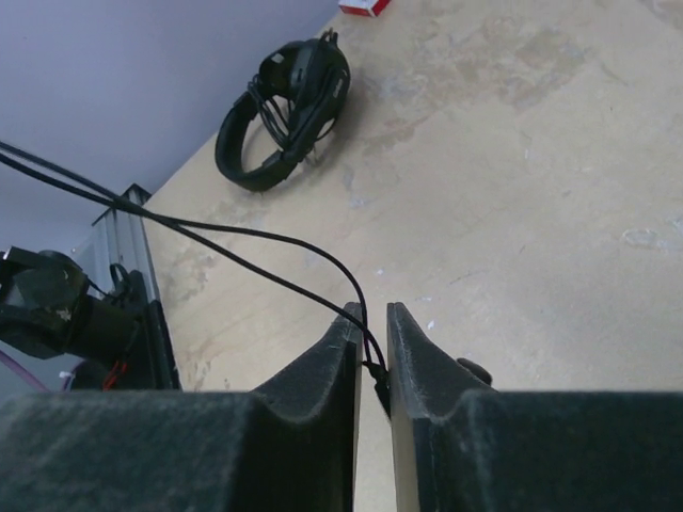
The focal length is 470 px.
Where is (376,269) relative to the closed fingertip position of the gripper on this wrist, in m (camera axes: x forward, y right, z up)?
(0.244, 0.019, 0.006)

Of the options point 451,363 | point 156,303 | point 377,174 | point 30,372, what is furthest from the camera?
point 30,372

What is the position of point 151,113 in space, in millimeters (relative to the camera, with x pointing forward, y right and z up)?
(689, -272, 204)

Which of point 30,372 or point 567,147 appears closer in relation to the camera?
point 567,147

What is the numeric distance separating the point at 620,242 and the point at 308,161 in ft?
1.102

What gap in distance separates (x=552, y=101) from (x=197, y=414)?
407mm

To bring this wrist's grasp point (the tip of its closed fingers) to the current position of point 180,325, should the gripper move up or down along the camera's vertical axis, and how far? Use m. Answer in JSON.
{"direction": "down", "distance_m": 0.058}

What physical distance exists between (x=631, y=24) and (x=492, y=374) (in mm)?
309

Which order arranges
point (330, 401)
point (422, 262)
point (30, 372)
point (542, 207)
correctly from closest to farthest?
point (330, 401) < point (542, 207) < point (422, 262) < point (30, 372)

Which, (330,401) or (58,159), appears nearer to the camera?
(330,401)

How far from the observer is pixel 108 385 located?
514mm

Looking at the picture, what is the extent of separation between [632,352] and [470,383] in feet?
0.749

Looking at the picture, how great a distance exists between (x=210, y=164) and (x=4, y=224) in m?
0.324

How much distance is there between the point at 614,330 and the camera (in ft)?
0.865

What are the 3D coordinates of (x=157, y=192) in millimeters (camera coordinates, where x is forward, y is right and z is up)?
(701, -267, 93)

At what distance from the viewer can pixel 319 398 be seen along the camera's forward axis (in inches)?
2.83

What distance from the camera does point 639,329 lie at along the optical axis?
256 millimetres

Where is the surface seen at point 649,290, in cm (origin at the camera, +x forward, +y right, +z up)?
(26.3, 18.5, -2.1)

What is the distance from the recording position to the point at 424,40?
0.510m

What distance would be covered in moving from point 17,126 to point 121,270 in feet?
0.765

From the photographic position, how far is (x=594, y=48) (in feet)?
1.216

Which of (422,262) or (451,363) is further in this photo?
(422,262)

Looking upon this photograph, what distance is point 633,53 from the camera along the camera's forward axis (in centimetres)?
34.6

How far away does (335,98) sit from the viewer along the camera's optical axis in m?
0.484

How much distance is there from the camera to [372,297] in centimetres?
38.2

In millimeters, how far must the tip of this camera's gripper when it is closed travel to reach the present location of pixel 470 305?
197

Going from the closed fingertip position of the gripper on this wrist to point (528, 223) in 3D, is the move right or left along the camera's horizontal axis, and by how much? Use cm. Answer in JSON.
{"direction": "right", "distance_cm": 12.7}
